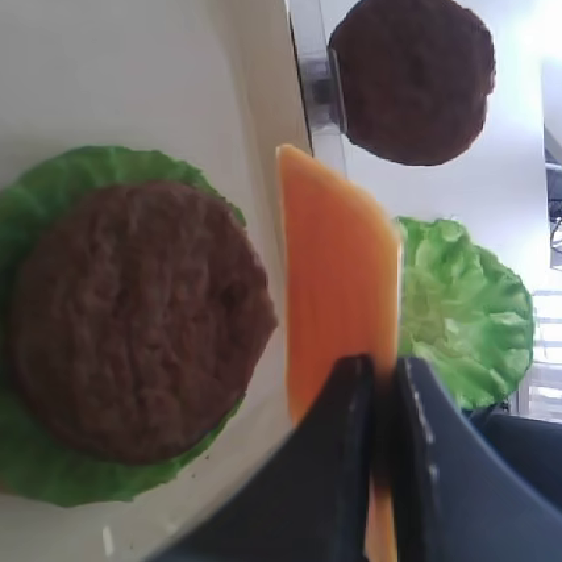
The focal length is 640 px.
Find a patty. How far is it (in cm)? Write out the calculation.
Position in the image: (144, 323)
Opposite edges: (35, 414), (242, 231)
Apparent span = √((242 − 35)² + (414 − 231)²) = 276 px
Real span ≈ 8.4 cm
Distance from the camera = focal length × real span ÷ apparent span = 640 × 8.4 ÷ 276 = 19.5 cm
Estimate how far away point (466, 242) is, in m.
0.338
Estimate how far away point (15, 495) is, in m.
0.190
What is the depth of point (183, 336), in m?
0.211
